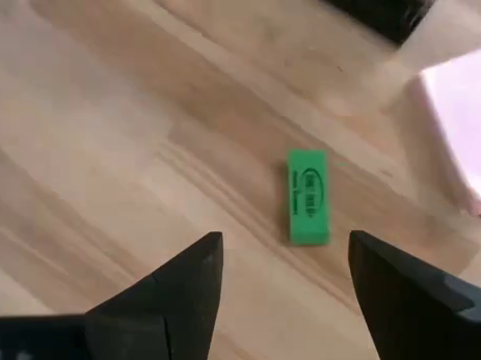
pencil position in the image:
Not in this picture.
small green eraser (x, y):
(309, 197)
